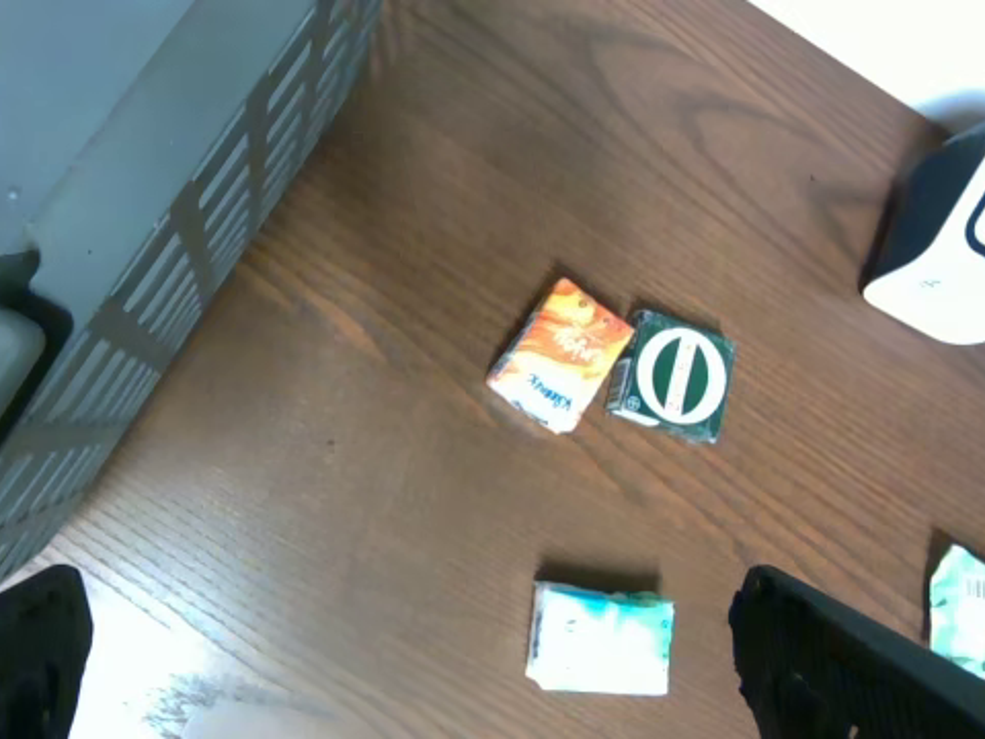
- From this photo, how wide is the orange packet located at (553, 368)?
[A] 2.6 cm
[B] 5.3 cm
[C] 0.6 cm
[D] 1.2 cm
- B
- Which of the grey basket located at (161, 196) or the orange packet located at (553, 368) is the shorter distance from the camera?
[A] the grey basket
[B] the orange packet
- A
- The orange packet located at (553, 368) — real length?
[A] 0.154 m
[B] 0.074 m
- B
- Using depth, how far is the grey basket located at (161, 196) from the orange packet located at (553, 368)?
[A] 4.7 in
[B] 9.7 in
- B
